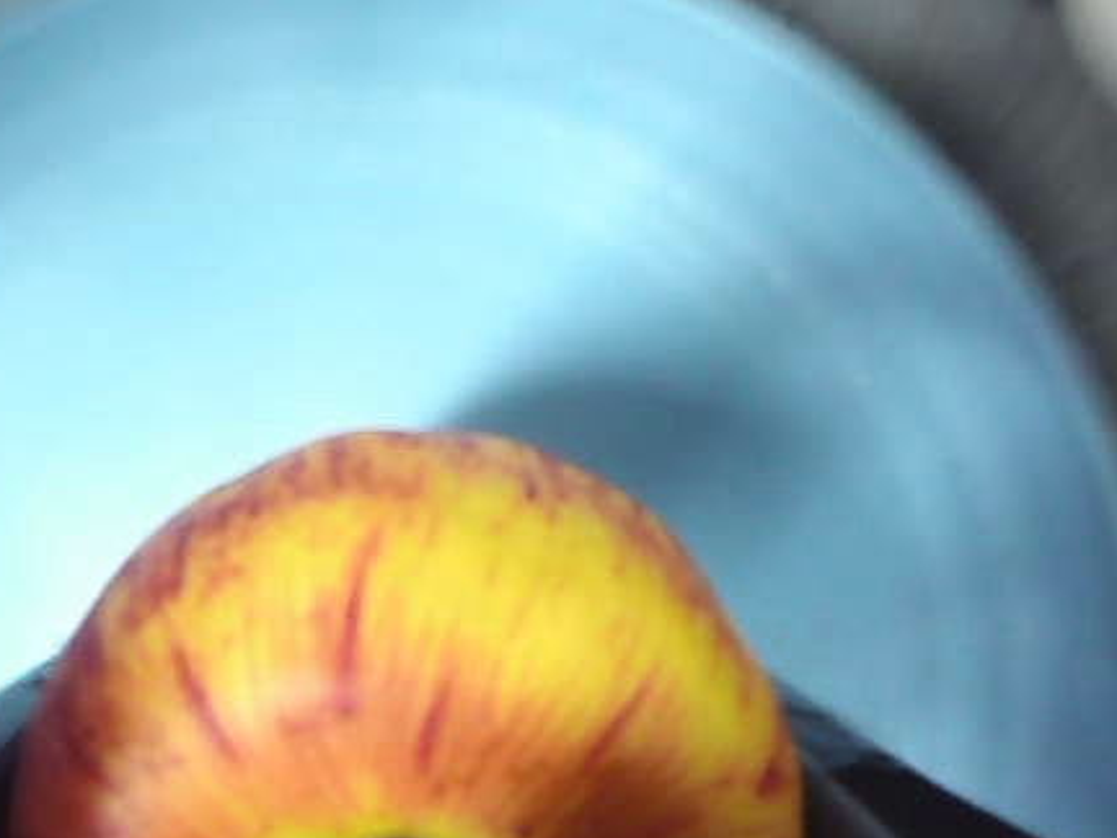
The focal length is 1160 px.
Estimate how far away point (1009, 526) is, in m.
0.150
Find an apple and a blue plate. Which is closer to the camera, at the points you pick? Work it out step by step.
Apple: at (414, 709), depth: about 8.4 cm
Blue plate: at (249, 182), depth: about 17.4 cm
Compare the depths: 8.4 < 17.4
Closer: apple
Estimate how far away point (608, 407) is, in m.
0.166
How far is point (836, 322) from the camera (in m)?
0.156
